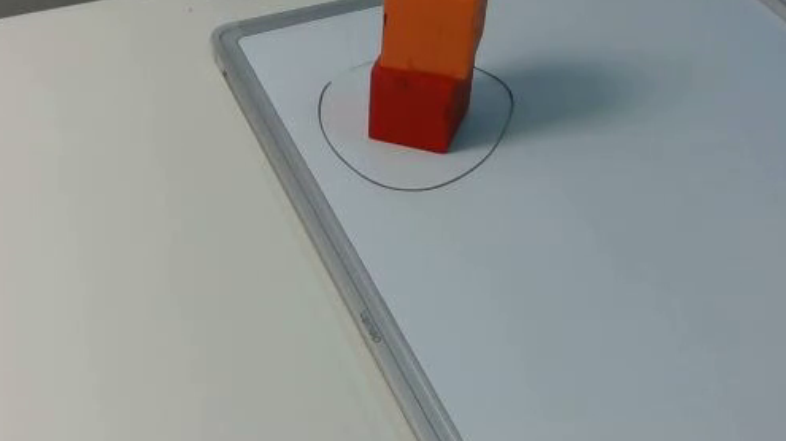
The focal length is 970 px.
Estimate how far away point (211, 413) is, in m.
0.480
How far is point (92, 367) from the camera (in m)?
0.500
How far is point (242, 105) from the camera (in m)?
0.642
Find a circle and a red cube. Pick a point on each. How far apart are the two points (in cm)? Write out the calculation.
Circle: at (400, 168), depth ≈ 58.9 cm
Red cube: at (418, 107), depth ≈ 57.3 cm
Gap across the image ≈ 3.4 cm
Depth gap = 58.9 - 57.3 = 1.6 cm
Total distance = √(gap across the image² + depth gap²) = √(3.4² + 1.6²) = 3.8 cm
